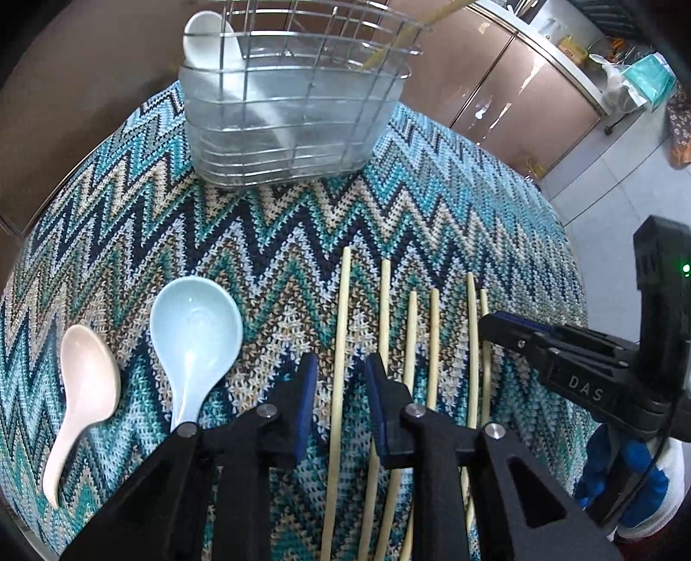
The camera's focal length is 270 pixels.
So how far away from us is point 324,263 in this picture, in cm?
14.8 cm

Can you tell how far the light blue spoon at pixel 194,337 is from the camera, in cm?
10.6 cm

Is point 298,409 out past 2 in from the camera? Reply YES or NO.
YES

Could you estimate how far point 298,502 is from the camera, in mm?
95 mm

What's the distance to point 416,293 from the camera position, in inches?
6.2 in

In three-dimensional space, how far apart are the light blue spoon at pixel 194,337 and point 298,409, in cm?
6.0 cm

